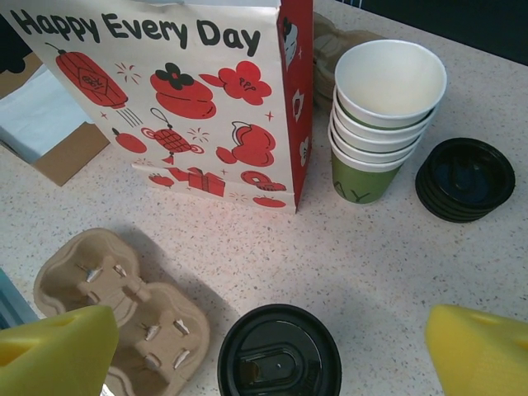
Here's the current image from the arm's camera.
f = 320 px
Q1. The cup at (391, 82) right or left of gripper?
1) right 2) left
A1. 1

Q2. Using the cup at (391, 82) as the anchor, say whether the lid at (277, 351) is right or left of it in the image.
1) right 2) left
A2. 2

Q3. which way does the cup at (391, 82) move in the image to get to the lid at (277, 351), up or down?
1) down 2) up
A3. 1

